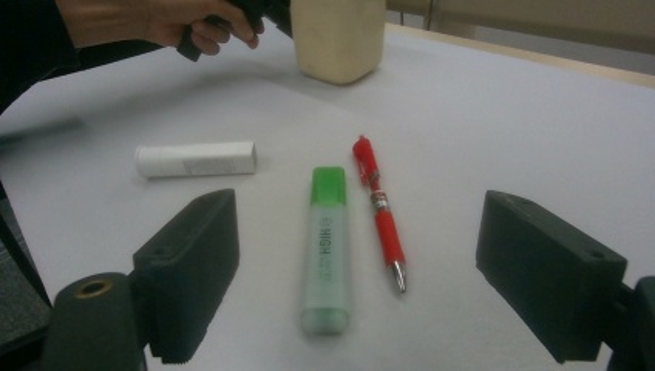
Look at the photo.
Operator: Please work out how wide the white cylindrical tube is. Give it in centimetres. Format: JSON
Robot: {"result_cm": 2.4}
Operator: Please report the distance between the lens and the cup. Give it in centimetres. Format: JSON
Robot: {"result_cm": 34.1}
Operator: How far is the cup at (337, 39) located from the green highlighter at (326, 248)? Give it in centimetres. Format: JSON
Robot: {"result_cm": 23.9}
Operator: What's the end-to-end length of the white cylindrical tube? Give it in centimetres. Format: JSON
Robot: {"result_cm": 9.1}
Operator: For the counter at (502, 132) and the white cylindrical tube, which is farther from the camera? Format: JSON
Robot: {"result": "counter"}
